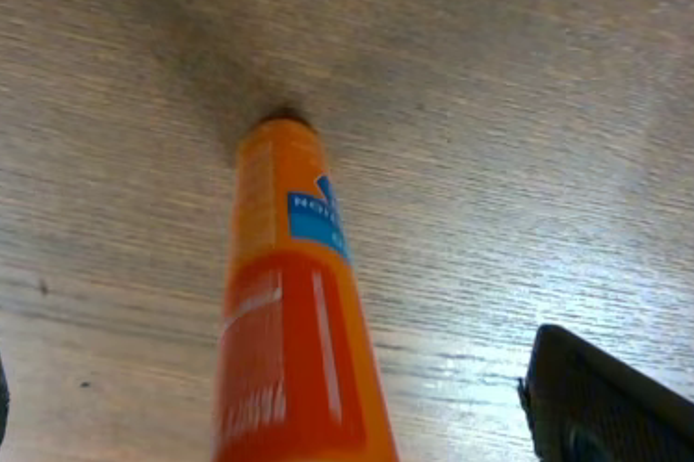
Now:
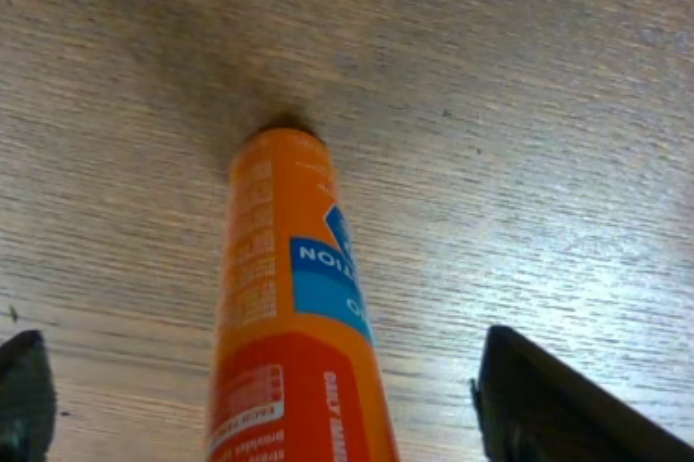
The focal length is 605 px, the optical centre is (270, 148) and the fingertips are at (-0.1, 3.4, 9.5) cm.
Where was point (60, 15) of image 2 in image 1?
[96, 22]
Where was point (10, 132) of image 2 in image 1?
[49, 122]
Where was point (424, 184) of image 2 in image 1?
[402, 169]
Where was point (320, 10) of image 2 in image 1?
[312, 19]
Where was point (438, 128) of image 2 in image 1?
[414, 120]
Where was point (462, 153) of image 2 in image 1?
[435, 141]
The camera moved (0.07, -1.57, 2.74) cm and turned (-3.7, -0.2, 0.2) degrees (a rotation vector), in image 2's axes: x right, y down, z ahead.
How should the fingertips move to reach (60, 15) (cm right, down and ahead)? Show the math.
In image 1: (96, 22)
Lens distortion: small
Corrected for the turn = (96, 22) rotated by (3.7, 0.2, -0.2) degrees = (95, -19)
Parallax in x = 95 - 60 = 35 px
Pixels from centre = 95 - 270 = -175 px
Depth = (focal length * move right - pixels from centre * move ahead) / parallax = (605 * 0.07 - (-175) * 2.74) / 35 = (42.35 - (-479.5)) / 35 = 521.85 / 35 = 14.9 cm
Right of the camera = (x - centre x) * depth / focal length = (60 - 270) * 14.9 / 605 = -5.2 cm
Down from the camera = (y - centre y) * depth / focal length = (15 - 148) * 14.9 / 605 = -3.3 cm
From the fingertips = (right, down, depth) - fingertips = (-5.2, -3.3, 14.9) - (-0.1, 3.4, 9.5) = (-5.1, -6.7, 5.4) cm
If I closed now, would that point be between the fingertips? no
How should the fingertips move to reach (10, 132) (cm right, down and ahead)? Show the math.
In image 1: (49, 122)
Lens distortion: small
Corrected for the turn = (49, 122) rotated by (3.7, 0.2, -0.2) degrees = (50, 84)
Parallax in y = 84 - 132 = -48 px
Pixels from centre = 84 - 148 = -64 px
Depth = (focal length * move down - pixels from centre * move ahead) / parallax = (605 * (-1.57) - (-64) * 2.74) / (-48) = (-949.85 - (-175.36)) / (-48) = -774.49 / (-48) = 16.1 cm
Right of the camera = (x - centre x) * depth / focal length = (10 - 270) * 16.1 / 605 = -6.9 cm
Down from the camera = (y - centre y) * depth / focal length = (132 - 148) * 16.1 / 605 = -0.4 cm
From the fingertips = (right, down, depth) - fingertips = (-6.9, -0.4, 16.1) - (-0.1, 3.4, 9.5) = (-6.8, -3.8, 6.6) cm
If I closed now, would that point be between the fingertips? no
